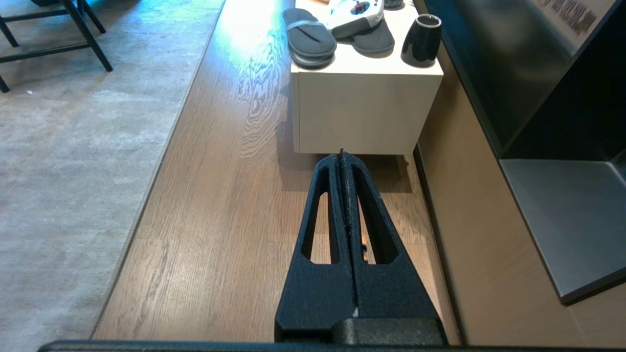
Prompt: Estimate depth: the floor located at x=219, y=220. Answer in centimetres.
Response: 97.4

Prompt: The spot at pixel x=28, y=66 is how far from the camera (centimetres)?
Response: 142.6

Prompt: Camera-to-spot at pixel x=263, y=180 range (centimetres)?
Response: 107.2

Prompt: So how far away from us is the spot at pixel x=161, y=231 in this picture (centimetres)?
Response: 94.7

